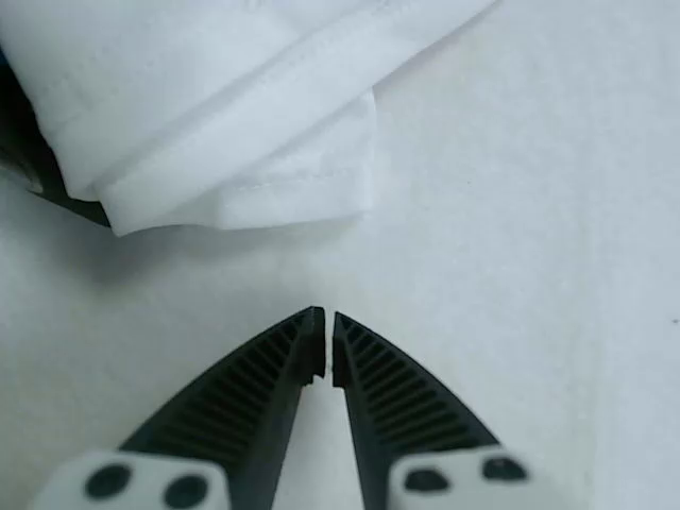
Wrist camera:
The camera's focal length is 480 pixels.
lens-to-point at (650,172) distance = 15.2 cm.
distance from camera to the point at (478,184) = 14.9 cm.
the point at (227,237) camera distance = 14.3 cm.
farther of the point at (494,457) and the point at (663,455) = The point at (663,455).
the point at (498,279)–the point at (663,455) distance = 7.1 cm.
